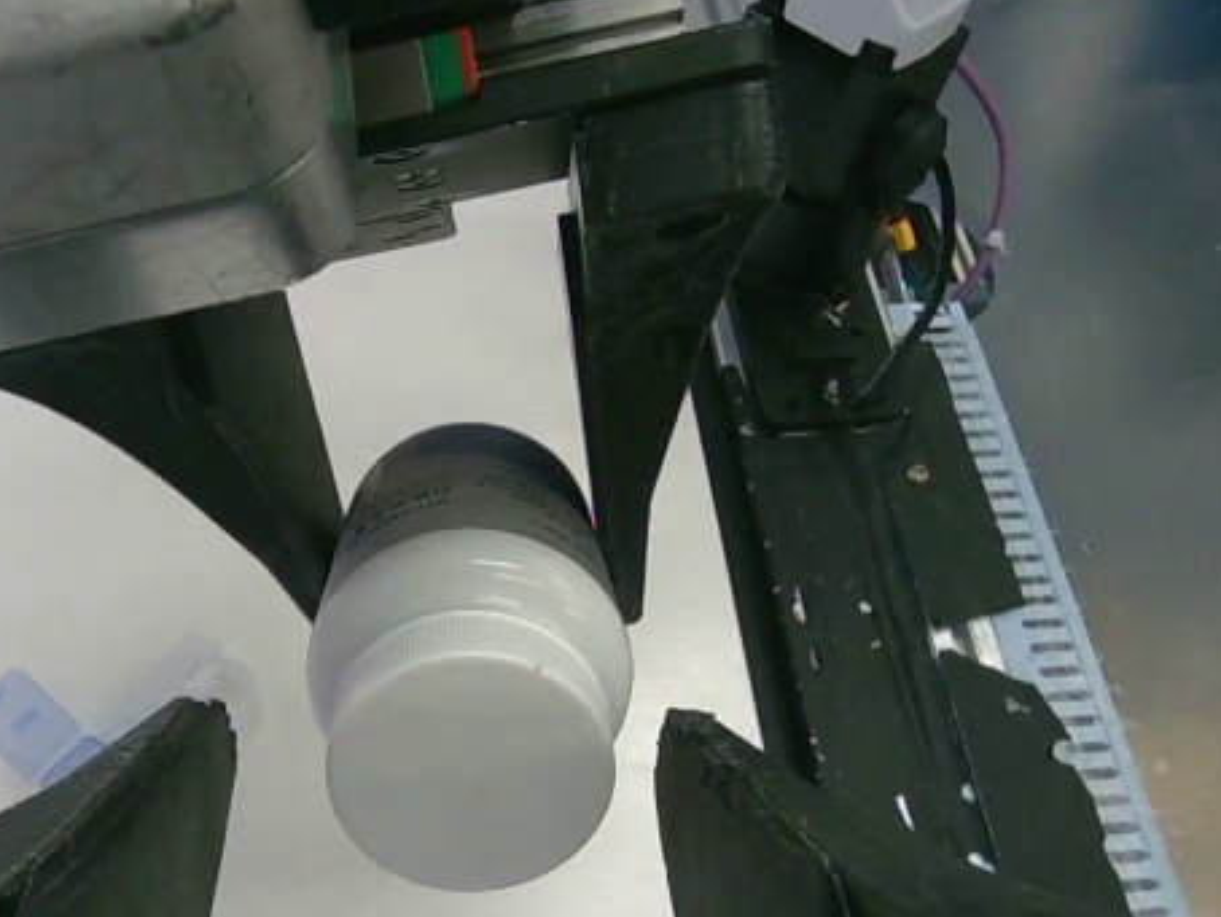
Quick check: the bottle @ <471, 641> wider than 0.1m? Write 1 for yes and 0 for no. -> 0
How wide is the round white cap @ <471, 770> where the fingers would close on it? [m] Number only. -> 0.037
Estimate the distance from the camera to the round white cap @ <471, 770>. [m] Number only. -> 0.139
